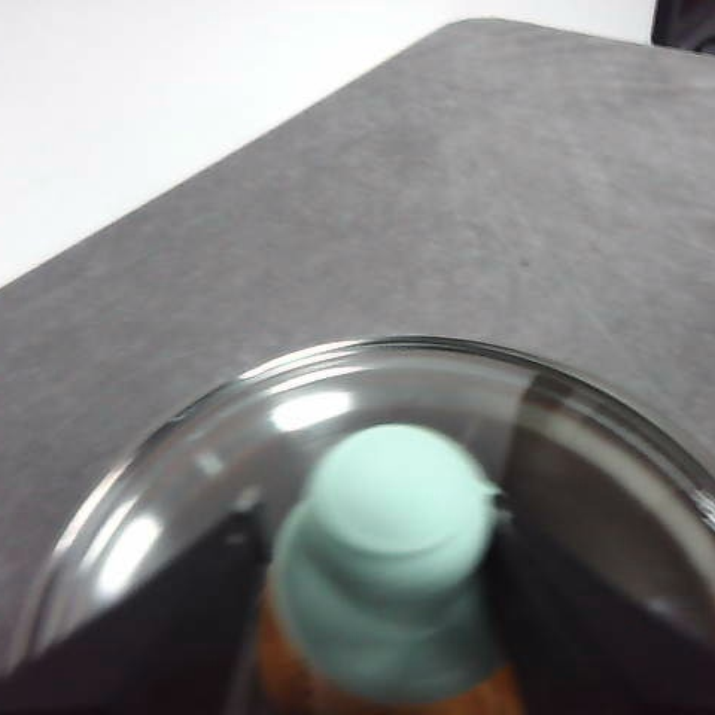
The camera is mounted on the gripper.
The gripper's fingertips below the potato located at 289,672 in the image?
No.

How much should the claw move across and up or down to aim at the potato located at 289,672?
To aim the arm at the potato located at 289,672, jog it 1.5 cm left and 2.4 cm down.

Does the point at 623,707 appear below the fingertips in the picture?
Yes.

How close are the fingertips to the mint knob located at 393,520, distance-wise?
Right now, the mint knob located at 393,520 is 3.0 cm from the gripper tips.

